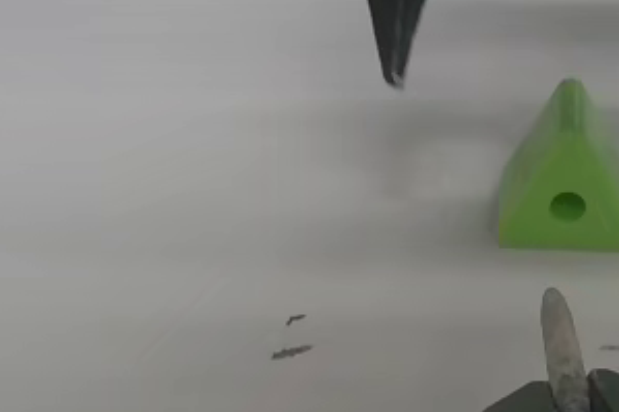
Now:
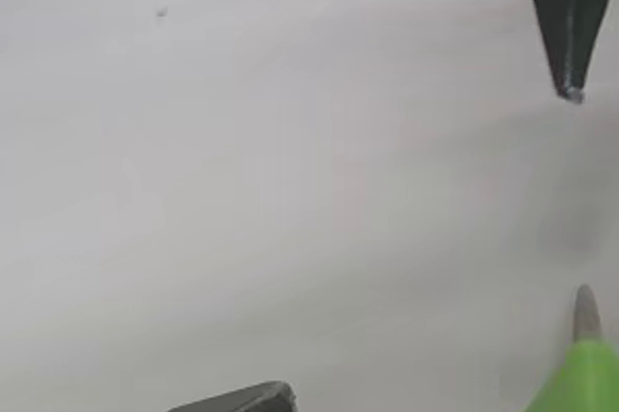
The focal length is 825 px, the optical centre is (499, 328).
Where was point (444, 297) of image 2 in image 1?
hidden
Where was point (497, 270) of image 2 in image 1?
hidden
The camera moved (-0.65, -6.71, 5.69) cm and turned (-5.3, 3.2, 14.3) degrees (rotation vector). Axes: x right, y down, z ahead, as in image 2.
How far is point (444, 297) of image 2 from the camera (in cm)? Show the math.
Match in image 1: hidden, so can't triangulate
Depth by eye ≈ 16.0 cm
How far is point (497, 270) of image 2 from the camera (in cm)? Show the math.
Match in image 1: hidden, so can't triangulate
Depth by eye ≈ 16.3 cm
